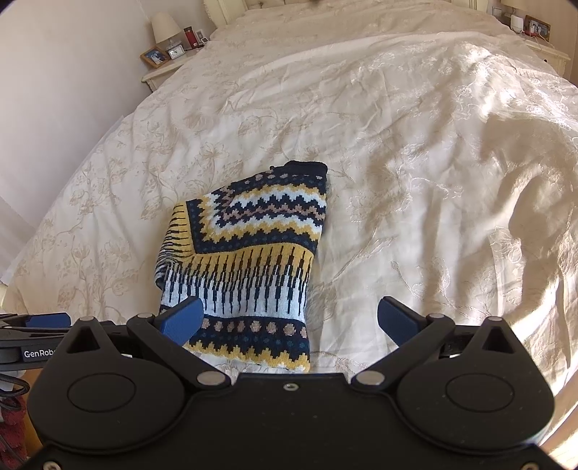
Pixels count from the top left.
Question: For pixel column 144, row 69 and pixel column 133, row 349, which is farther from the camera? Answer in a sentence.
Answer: Pixel column 144, row 69 sits farther back.

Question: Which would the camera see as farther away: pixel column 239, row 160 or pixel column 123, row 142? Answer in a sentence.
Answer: Pixel column 123, row 142 lies farther out.

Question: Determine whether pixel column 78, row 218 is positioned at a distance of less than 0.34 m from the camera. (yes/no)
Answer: no

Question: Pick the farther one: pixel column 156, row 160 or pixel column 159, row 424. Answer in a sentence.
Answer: Pixel column 156, row 160 is farther.

